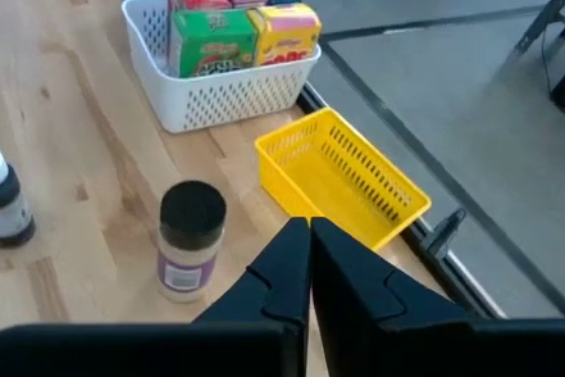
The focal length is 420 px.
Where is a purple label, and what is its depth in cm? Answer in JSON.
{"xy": [185, 278], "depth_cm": 31.9}
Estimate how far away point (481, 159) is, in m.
1.893
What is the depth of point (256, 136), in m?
0.486
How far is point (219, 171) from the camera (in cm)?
44.4
